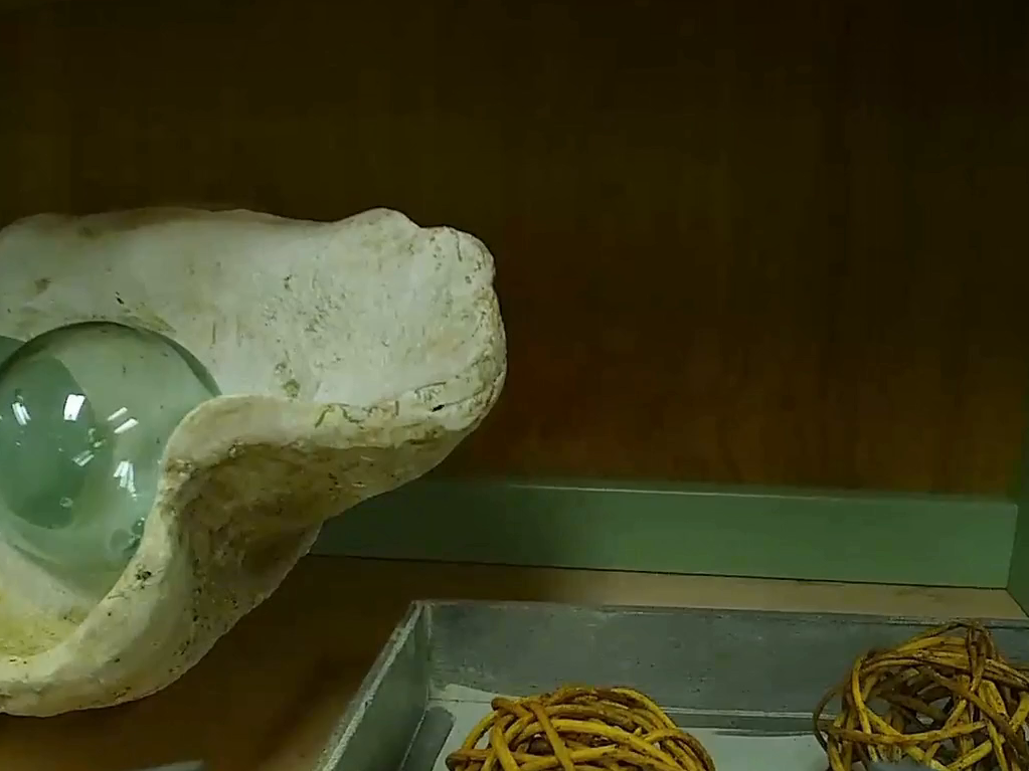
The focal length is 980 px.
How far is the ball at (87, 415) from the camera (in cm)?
36.4
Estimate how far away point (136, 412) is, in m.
0.34
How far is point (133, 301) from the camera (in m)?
0.46
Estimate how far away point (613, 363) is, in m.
0.57
